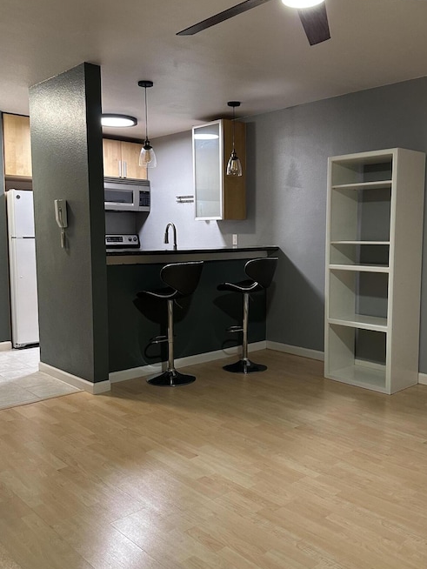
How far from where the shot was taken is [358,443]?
2.99 m

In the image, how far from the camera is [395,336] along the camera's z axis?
3.84 m

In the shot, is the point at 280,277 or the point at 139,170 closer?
the point at 280,277

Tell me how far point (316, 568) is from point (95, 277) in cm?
257

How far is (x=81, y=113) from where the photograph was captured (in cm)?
382

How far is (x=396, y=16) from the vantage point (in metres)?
2.83

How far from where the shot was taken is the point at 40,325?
4.62 metres

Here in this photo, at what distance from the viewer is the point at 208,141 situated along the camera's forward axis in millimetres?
5547

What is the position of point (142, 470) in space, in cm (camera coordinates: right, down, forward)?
(-36, 95, 271)

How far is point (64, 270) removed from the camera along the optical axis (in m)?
4.18

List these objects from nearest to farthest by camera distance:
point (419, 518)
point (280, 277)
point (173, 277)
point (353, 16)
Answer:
1. point (419, 518)
2. point (353, 16)
3. point (173, 277)
4. point (280, 277)

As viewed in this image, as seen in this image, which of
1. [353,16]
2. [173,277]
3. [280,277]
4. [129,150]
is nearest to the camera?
[353,16]

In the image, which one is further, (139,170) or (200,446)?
(139,170)

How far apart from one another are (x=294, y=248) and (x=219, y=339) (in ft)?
3.73

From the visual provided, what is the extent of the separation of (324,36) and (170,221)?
14.4ft

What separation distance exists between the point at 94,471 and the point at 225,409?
114cm

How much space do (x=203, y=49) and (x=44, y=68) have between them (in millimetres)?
1231

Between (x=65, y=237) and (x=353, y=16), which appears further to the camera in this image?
(x=65, y=237)

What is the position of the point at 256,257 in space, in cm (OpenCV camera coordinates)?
(43, -26, 515)

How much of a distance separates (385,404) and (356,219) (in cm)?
163

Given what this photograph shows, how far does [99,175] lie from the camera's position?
386 centimetres

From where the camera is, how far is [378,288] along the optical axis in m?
4.38

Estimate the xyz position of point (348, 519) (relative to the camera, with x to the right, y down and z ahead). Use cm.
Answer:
(57, 99, 221)
